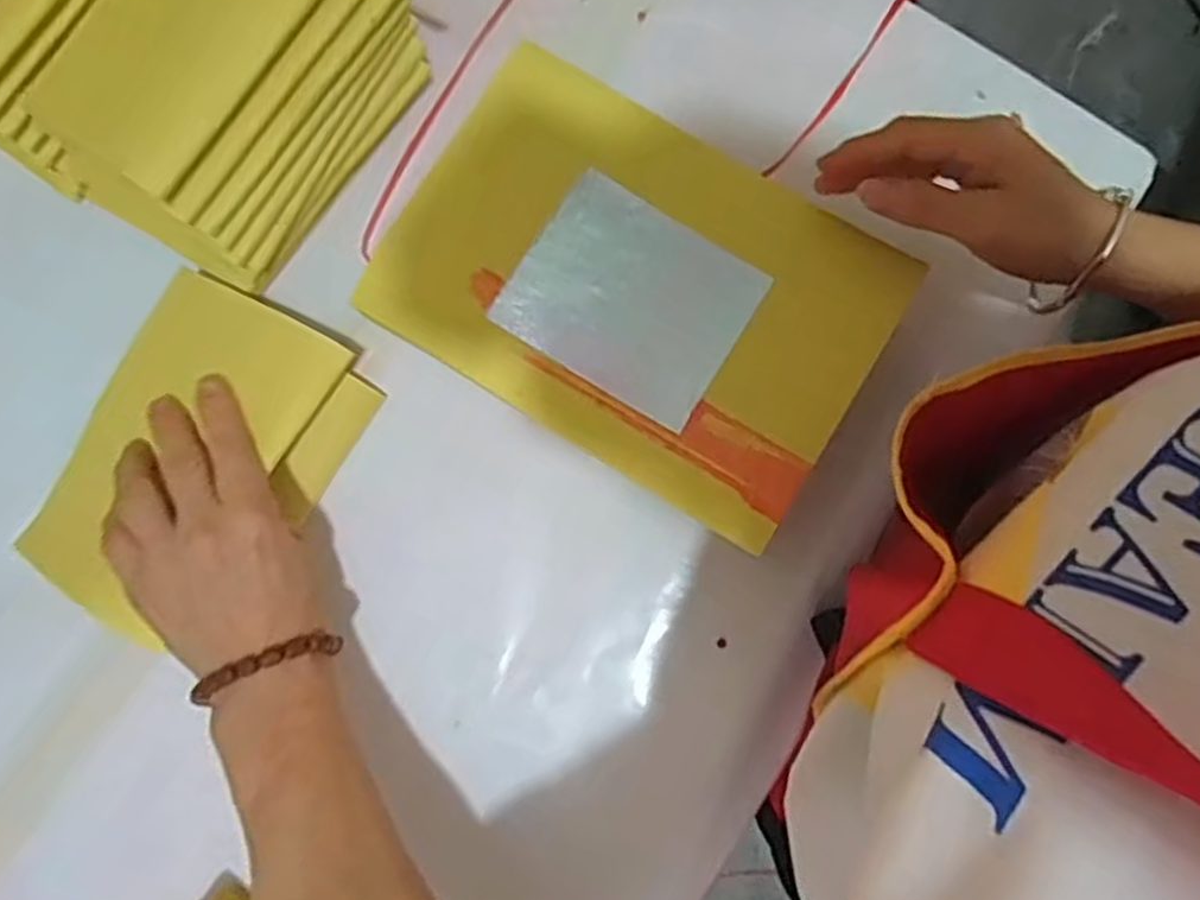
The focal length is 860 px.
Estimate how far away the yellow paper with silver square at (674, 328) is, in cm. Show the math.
Edge pixels: (432, 165), (844, 415)
True size ≈ 22.9 cm
Size in pixels = √((844 − 432)² + (415 − 165)²) = 482 px
Distance from the camera = focal length × true size / size in pixels = 860 × 22.9 / 482 = 40.9 cm
